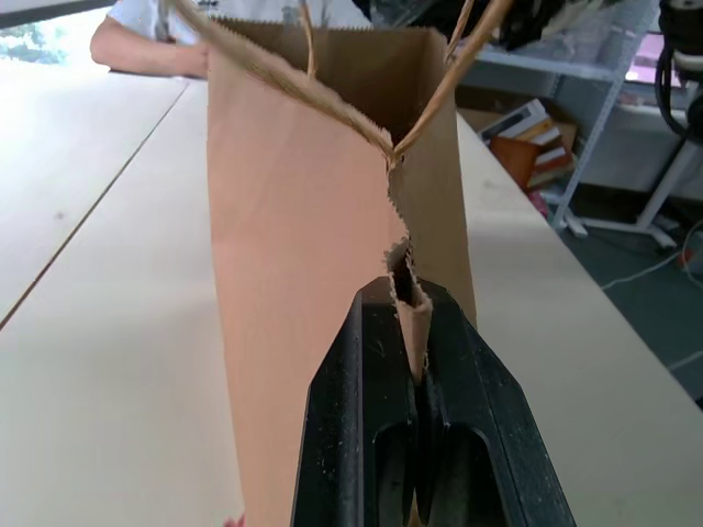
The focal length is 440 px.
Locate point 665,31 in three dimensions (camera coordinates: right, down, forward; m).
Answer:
(0.240, -0.178, 0.327)

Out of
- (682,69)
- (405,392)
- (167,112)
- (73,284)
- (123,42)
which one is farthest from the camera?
(123,42)

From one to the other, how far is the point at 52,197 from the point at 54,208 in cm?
1.8

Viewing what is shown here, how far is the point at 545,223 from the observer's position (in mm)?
393

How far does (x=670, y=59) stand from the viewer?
341 mm

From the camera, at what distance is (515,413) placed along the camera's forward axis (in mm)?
61

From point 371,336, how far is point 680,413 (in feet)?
0.844

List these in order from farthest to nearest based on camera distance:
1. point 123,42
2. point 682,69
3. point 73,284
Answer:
1. point 123,42
2. point 682,69
3. point 73,284

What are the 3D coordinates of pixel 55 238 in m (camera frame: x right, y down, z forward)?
(-0.195, -0.017, 0.284)

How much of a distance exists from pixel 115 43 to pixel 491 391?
107.1 centimetres

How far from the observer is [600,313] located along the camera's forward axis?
297mm

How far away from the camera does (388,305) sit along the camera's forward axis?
74 millimetres

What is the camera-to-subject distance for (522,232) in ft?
1.236

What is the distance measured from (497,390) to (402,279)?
25 mm

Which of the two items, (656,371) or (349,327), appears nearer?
(349,327)

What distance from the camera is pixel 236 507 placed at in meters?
0.162

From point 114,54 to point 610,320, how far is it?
101.0cm

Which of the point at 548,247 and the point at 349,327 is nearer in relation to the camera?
the point at 349,327

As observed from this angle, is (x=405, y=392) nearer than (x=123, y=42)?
Yes

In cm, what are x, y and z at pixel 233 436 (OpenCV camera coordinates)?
(-5.1, 7.5, 18.6)

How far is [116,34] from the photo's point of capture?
0.883m

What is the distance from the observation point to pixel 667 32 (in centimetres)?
32.5

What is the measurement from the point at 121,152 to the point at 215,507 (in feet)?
1.123
